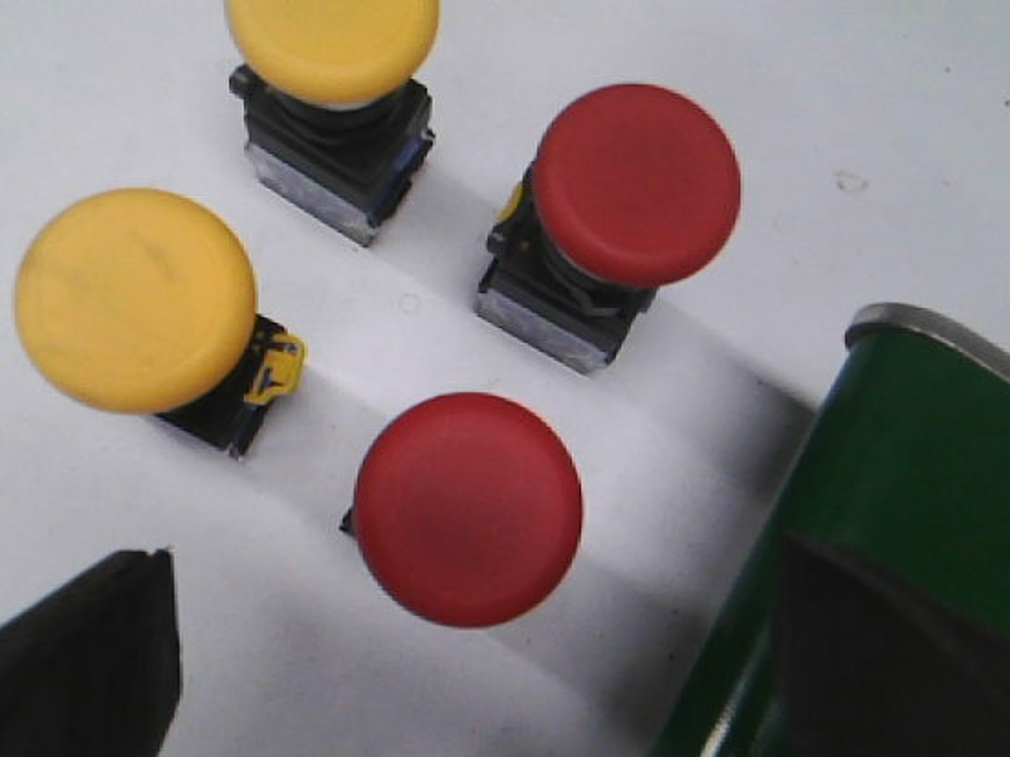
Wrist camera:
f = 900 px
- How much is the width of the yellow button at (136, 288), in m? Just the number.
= 0.038
